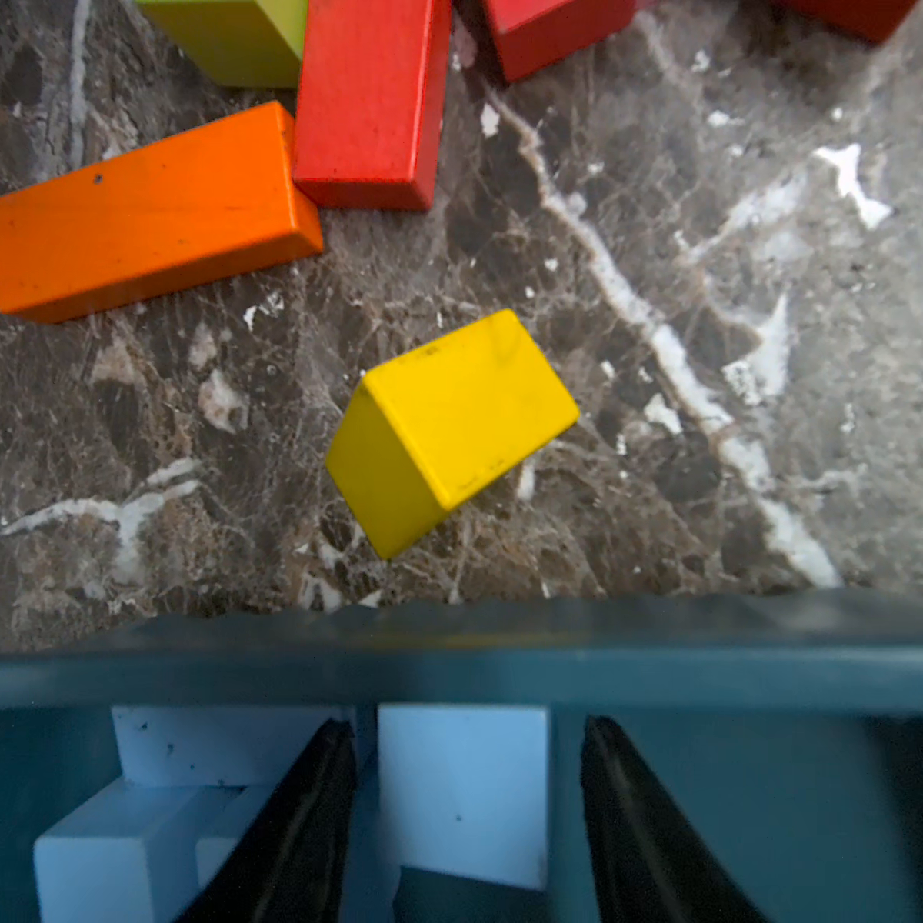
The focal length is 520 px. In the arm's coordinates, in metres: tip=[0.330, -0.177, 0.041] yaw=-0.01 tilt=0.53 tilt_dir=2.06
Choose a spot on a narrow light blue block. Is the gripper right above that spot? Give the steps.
Narrow light blue block: at (449, 796)
Where the gripper would land: (460, 740)
Offset right in the picture ≈ 0.000 m
Offset up in the picture ≈ -0.004 m
Picture right, in the arm's axes = (cos(yaw), sin(yaw)) = (cos(-0.01), sin(-0.01)) = (1.000, -0.010)
Picture up, in the arm's axes = (-sin(yaw), cos(yaw)) = (0.010, 1.000)
Move = offset right × picture right + offset up × picture up = 0.000 × (1.000, -0.010) + (-0.004) × (0.010, 1.000) = (0.000, -0.004) m
Goal = tip + move = (0.330, -0.177) + (0.000, -0.004) = (0.330, -0.181) m
Distance to move = √(0.000² + (-0.004)²) = 0.004 m
Lined up (within 0.02 m)? 0.004 < 0.02, so yes
